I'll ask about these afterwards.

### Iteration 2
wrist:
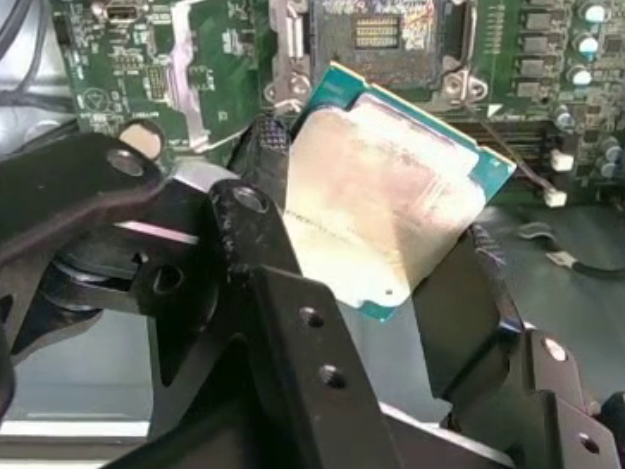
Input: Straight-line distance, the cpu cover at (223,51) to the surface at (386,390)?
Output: 16.6 cm
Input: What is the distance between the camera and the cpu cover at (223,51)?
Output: 30.9 cm
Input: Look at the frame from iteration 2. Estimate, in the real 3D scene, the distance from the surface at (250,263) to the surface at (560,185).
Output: 26.1 cm
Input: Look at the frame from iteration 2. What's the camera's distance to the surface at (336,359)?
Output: 8.2 cm

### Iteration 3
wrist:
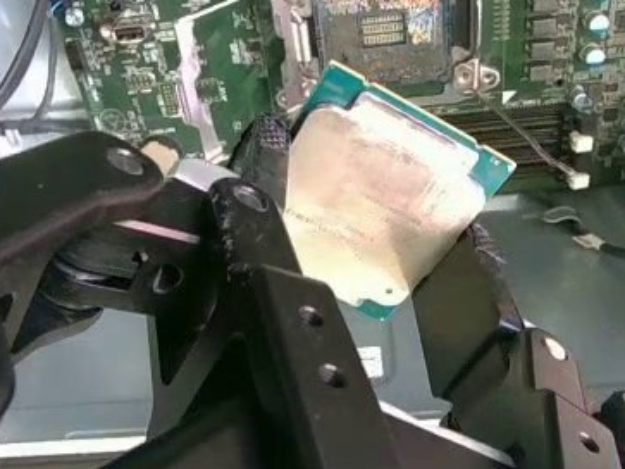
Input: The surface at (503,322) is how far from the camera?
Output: 12.4 cm
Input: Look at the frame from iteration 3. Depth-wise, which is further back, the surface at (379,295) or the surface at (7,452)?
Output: the surface at (7,452)
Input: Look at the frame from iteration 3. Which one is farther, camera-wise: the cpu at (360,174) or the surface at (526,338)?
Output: the cpu at (360,174)

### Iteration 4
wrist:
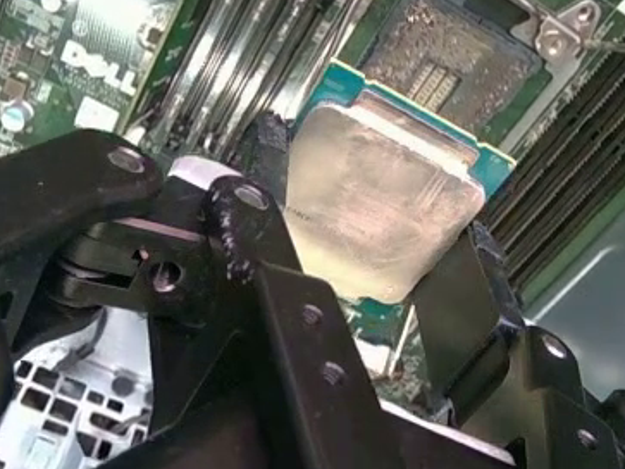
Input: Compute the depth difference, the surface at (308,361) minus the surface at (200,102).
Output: -15.6 cm
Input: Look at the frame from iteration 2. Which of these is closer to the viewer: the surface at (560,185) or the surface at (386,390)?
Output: the surface at (386,390)
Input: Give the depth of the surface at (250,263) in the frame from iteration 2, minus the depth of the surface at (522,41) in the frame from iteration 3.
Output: -20.6 cm

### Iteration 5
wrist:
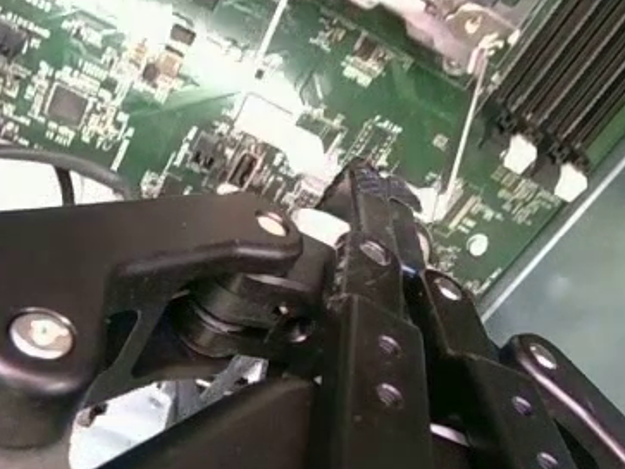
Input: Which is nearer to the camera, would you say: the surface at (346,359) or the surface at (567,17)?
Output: the surface at (346,359)
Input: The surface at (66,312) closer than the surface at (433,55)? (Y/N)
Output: Y
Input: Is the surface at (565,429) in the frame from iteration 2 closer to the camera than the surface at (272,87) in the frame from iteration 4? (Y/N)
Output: Y
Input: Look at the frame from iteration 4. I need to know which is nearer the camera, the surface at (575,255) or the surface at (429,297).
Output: the surface at (429,297)

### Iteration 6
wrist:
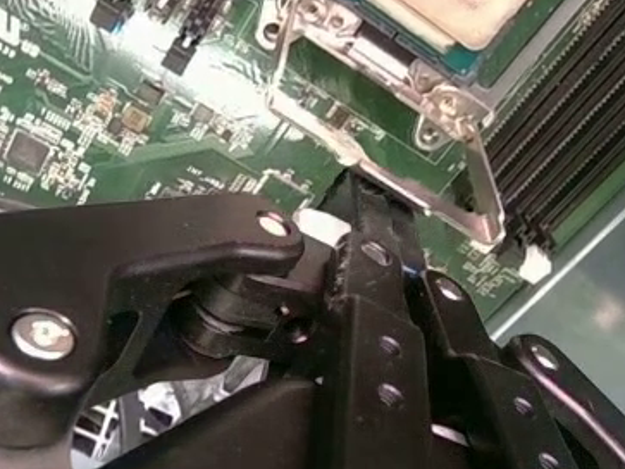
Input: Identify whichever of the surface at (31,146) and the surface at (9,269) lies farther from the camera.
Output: the surface at (31,146)
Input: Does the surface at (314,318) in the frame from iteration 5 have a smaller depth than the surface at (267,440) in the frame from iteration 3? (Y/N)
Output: N
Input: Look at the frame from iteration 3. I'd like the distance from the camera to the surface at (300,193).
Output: 14.3 cm
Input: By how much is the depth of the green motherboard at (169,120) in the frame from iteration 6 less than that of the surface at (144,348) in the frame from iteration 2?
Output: 6.5 cm
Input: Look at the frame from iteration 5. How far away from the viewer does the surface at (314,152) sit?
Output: 22.8 cm
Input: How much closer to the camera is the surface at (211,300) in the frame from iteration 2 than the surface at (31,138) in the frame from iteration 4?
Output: 14.4 cm
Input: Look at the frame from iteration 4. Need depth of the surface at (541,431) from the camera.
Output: 9.2 cm
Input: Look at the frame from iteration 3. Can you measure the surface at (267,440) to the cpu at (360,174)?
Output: 7.6 cm
